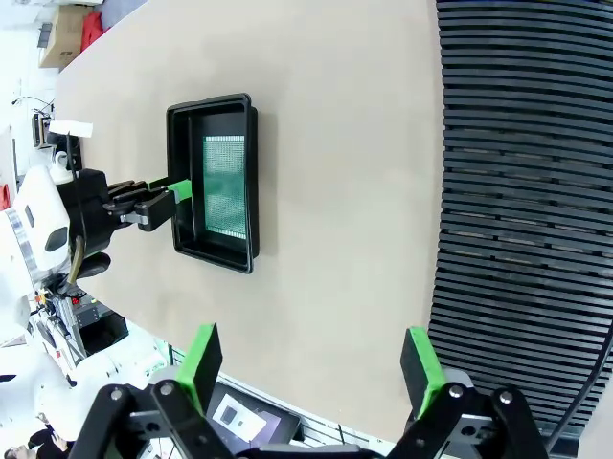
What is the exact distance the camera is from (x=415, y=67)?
9.86 inches

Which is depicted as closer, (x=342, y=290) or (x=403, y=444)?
(x=403, y=444)

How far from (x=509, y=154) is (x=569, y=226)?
0.070m

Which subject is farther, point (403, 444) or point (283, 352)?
point (283, 352)

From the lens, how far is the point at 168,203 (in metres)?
0.348

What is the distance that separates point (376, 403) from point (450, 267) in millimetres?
195

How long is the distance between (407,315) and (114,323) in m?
2.517

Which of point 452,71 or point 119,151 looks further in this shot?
point 119,151

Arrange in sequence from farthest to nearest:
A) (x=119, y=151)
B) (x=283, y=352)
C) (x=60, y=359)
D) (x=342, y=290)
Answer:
1. (x=60, y=359)
2. (x=119, y=151)
3. (x=283, y=352)
4. (x=342, y=290)

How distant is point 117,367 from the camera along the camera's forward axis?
2.536 feet

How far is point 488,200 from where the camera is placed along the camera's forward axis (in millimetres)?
228

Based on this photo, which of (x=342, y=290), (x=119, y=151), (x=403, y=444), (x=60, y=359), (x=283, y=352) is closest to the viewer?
(x=403, y=444)

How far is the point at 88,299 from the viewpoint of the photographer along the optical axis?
70.51 inches

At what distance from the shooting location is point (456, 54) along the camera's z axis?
0.691 feet

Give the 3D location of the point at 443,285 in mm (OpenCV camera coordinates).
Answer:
(112, 38, 262)

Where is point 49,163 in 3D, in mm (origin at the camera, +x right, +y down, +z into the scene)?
(-2444, -722, 2552)

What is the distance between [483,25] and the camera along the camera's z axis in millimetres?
192

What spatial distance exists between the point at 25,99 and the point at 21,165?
0.623 m

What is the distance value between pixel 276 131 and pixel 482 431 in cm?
31.9

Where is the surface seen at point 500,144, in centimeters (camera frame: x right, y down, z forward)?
(13.9, -6.8, 21.2)

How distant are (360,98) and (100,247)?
0.298 meters

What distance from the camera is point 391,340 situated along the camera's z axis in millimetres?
325

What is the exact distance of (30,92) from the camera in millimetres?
2206
